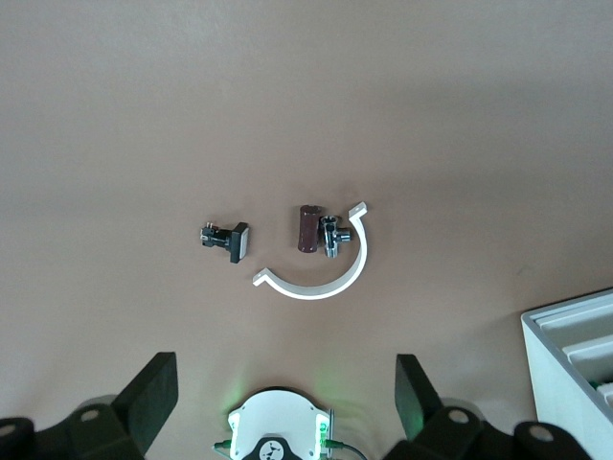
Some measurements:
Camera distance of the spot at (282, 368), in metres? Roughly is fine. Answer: Approx. 0.65 m
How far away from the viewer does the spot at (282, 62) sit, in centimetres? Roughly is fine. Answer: Approx. 44 cm
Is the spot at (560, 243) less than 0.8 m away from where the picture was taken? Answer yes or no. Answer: Yes
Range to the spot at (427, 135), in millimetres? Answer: Approx. 471 mm
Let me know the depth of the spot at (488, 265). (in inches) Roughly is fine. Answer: Approx. 22 in
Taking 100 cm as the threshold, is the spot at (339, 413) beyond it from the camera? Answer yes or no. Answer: No
